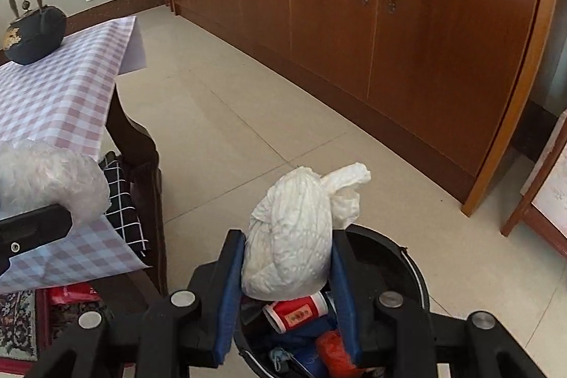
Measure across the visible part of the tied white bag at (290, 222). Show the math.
Real size ~ 3.0 cm
Edge pixels: (256, 206), (332, 243)
Apparent size = sqrt((332 - 256)**2 + (243 - 206)**2) = 85 px
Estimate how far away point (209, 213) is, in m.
0.746
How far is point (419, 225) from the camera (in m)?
0.691
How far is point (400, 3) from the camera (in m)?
0.629
